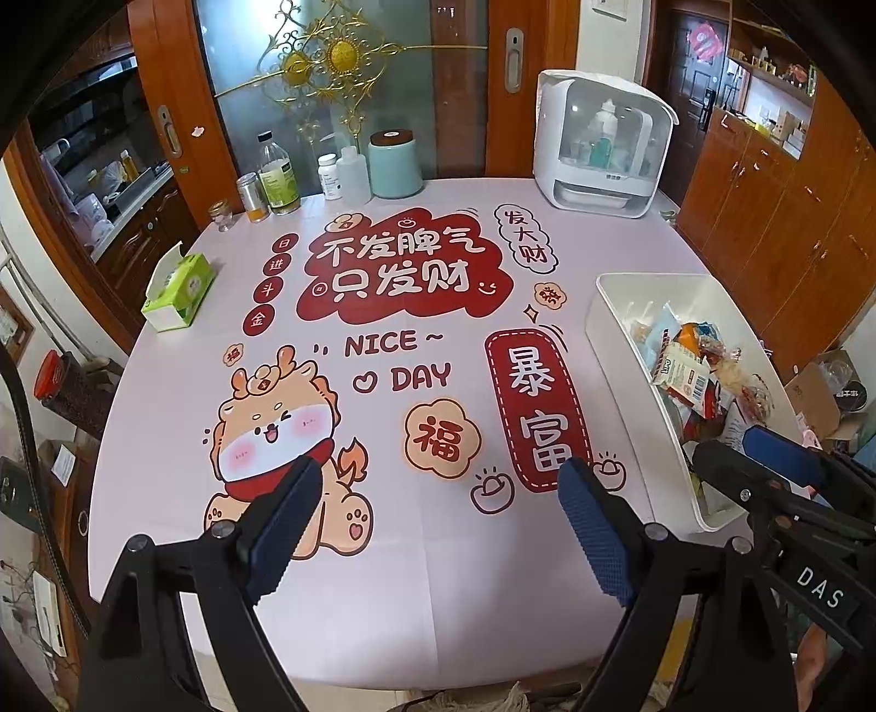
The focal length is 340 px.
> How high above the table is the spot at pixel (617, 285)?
7 centimeters
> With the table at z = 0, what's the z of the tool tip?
20 centimeters
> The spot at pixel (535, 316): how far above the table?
0 centimeters
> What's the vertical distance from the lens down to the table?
33 centimeters
